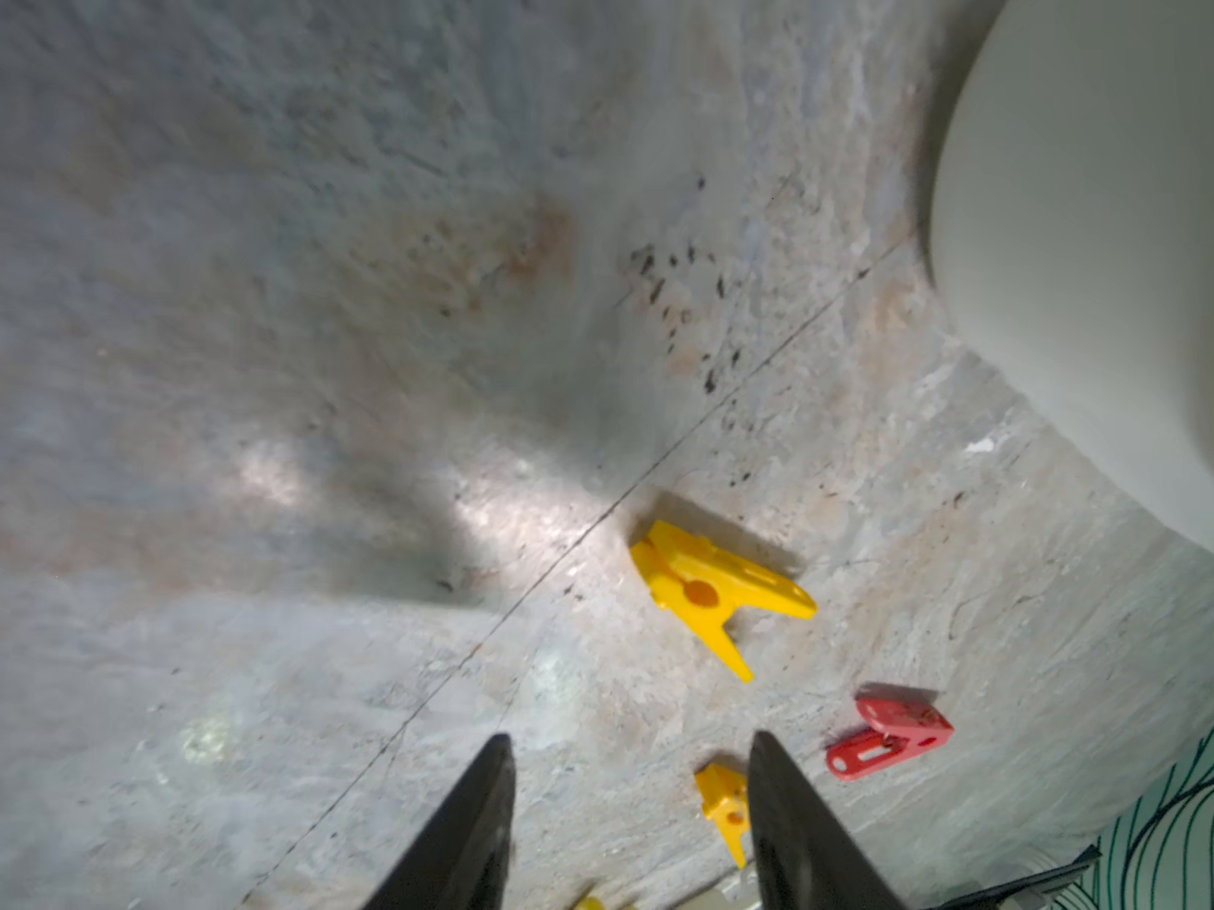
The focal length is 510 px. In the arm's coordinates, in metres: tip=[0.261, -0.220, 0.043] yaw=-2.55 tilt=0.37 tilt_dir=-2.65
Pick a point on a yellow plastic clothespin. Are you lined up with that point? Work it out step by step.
Yellow plastic clothespin: pixel (699, 579)
Spot straight below the gripper: (580, 616)
Gap right in the image ≈ 0.026 m
Gap up in the image ≈ 0.012 m
Image right, in the arm's axes = (cos(yaw), sin(yaw)) = (cos(-2.55), sin(-2.55)) = (-0.830, -0.558)
Image up, in the arm's axes = (-sin(yaw), cos(yaw)) = (0.558, -0.830)
Move = gap right × image right + gap up × image up = 0.026 × (-0.830, -0.558) + 0.012 × (0.558, -0.830) = (-0.015, -0.024) m
Goal = tip + move = (0.261, -0.220) + (-0.015, -0.024) = (0.246, -0.244) m
Distance to move = √((-0.015)² + (-0.024)²) = 0.028 m
Lined up (within 0.02 m)? 0.028 ≥ 0.02, so no
